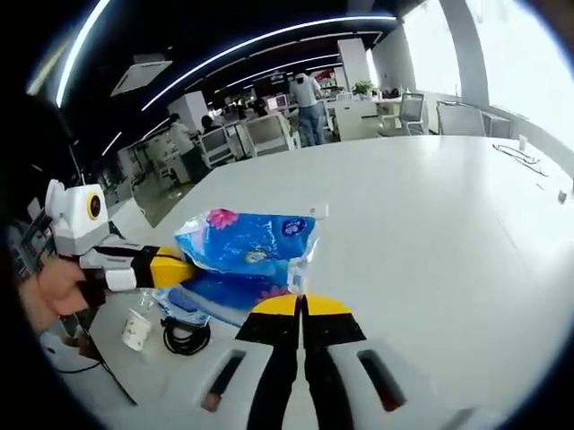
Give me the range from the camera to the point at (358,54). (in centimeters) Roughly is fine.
390
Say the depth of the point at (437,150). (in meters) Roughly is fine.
0.62
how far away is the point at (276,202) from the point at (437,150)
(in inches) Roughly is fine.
28
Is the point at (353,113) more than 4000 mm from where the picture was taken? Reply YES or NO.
NO.
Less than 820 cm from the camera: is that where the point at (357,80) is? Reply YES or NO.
YES.
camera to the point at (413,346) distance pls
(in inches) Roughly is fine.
7
